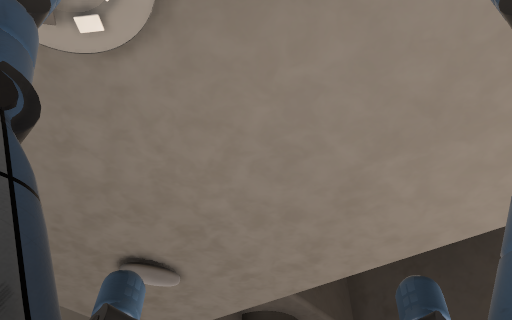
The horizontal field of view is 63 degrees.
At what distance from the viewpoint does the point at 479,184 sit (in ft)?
2.066

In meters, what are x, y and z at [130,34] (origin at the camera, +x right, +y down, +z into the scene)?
(-0.130, -0.130, 0.428)

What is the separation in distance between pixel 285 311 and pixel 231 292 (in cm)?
82.7

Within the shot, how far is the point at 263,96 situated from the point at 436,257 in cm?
169.2

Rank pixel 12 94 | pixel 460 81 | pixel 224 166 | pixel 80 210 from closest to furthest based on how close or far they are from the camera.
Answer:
pixel 12 94 < pixel 460 81 < pixel 224 166 < pixel 80 210

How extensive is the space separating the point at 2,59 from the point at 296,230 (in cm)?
67.4

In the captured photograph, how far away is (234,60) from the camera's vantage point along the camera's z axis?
1.534 ft

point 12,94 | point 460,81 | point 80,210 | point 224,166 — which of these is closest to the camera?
point 12,94

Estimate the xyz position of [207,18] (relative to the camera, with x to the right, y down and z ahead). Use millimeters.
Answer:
(-50, -147, 430)

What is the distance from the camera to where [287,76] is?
0.484 metres

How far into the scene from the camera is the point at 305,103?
513 millimetres

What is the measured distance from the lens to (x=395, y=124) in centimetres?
54.0

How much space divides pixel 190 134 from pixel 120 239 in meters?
0.299

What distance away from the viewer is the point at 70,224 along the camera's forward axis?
0.702m

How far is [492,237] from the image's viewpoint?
179.3cm

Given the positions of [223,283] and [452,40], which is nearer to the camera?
[452,40]

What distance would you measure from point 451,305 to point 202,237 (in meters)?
1.442

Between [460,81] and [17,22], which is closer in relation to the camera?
[17,22]

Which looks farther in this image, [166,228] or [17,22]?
[166,228]

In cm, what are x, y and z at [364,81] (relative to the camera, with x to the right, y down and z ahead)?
(12.8, -9.3, 48.9)

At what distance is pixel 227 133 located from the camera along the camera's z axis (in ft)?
1.804

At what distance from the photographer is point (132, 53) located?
0.460 m

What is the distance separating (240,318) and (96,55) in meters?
1.389
